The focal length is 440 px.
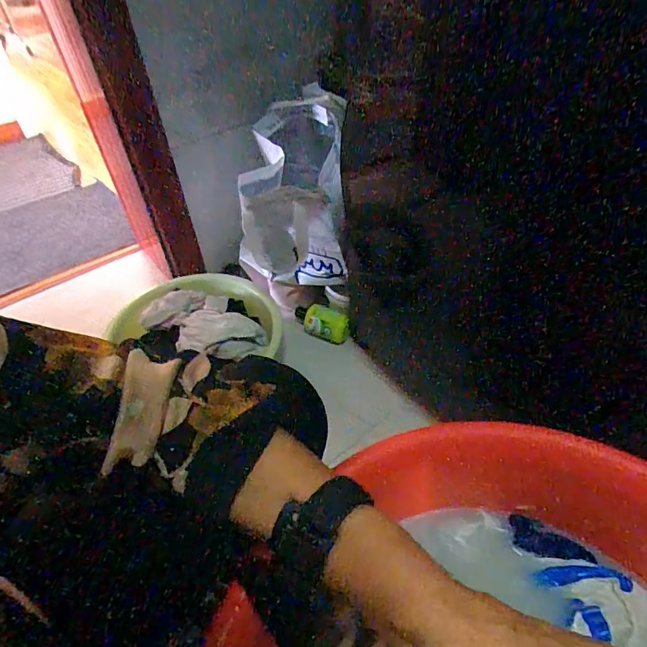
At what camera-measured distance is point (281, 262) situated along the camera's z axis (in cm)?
101.6

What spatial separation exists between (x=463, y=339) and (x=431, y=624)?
0.78 m

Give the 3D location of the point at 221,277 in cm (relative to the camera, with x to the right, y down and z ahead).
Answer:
(-25.0, -11.3, 106.9)

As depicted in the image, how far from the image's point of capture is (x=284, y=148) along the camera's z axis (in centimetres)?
89.4

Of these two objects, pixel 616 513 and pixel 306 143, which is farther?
pixel 306 143

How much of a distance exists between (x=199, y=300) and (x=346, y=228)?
374 millimetres

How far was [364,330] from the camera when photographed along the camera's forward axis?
105.3 centimetres

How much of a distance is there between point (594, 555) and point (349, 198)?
0.63 meters

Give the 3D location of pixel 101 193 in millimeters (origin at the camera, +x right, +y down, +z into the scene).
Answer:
(-876, -513, 1732)

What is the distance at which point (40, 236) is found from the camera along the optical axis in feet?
5.68

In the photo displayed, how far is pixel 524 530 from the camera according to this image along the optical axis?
0.46 metres

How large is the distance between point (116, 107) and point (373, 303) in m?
0.68

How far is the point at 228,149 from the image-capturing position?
858 millimetres

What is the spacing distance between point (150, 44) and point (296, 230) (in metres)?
0.41

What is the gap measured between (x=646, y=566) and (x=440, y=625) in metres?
0.33

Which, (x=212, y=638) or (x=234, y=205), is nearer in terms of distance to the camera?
(x=212, y=638)

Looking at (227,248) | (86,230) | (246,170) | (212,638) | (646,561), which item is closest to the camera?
(212,638)

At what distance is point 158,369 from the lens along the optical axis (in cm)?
29.5

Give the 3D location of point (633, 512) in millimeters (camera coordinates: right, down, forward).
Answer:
(289, 176, 409)

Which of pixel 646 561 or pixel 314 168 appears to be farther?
pixel 314 168

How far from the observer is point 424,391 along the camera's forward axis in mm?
1050

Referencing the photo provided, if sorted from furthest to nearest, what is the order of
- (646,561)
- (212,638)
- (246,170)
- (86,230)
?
(86,230), (246,170), (646,561), (212,638)

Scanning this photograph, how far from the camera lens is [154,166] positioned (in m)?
0.97
